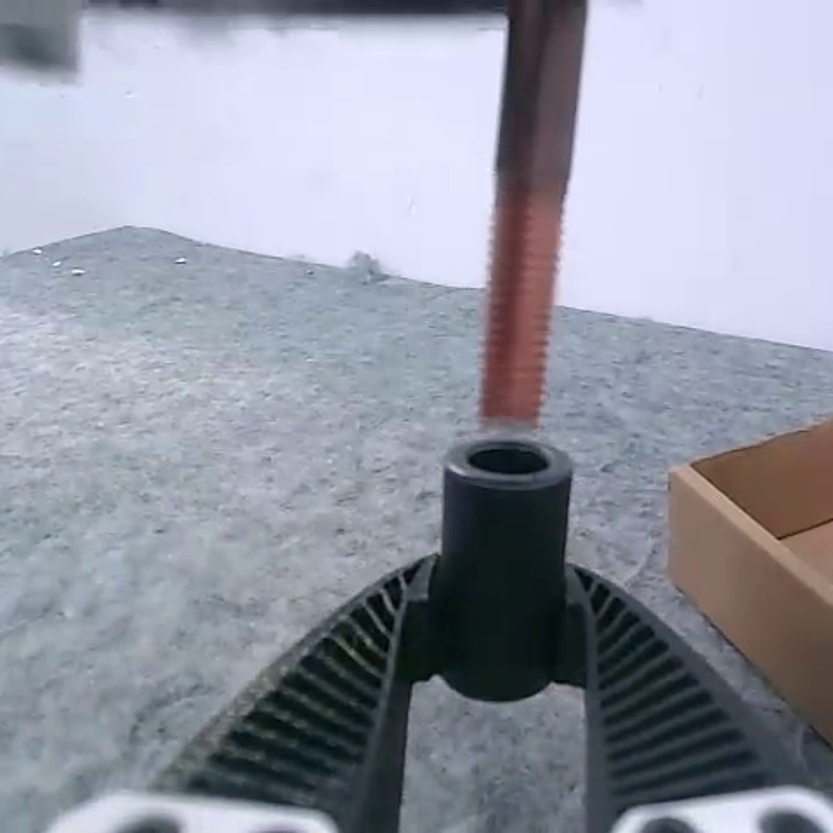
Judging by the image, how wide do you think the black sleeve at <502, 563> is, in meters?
0.021 meters.
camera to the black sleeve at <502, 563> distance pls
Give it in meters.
0.114 meters.
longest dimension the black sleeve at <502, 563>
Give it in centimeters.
4.1 centimeters.
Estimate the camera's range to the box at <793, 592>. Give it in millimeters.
194 millimeters.
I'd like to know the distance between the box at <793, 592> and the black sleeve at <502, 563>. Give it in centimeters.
10.8 centimeters.
